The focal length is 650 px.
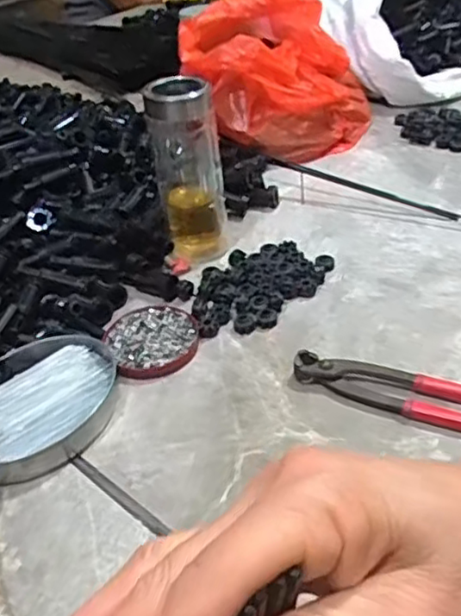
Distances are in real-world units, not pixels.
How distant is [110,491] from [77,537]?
3.8 cm

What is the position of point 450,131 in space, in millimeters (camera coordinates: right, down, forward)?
(279, -224, 807)

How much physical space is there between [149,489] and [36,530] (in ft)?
0.252

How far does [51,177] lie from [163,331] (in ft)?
0.918

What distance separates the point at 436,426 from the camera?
468mm

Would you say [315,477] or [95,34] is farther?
[95,34]

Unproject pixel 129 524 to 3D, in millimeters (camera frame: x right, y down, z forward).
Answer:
(-66, 142, 434)

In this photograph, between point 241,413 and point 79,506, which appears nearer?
point 79,506

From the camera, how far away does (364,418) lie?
0.484 metres

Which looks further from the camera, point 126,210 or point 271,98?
point 271,98

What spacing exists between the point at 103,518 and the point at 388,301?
0.306m

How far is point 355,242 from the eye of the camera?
664 mm

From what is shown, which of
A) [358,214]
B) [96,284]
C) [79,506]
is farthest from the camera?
[358,214]

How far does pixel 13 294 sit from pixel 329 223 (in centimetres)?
33.2

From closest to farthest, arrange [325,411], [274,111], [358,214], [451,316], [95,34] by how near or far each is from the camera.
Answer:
[325,411], [451,316], [358,214], [274,111], [95,34]

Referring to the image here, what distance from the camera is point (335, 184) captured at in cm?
73.6

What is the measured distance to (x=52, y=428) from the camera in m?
0.493

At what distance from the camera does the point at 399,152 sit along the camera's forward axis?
0.810m

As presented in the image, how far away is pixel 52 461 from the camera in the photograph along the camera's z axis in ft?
1.559

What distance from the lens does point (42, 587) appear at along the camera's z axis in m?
0.404

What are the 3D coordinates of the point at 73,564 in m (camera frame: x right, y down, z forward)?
(-0.097, 0.159, 0.414)

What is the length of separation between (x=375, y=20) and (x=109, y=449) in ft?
2.244

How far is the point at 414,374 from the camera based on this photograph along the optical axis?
0.497 metres
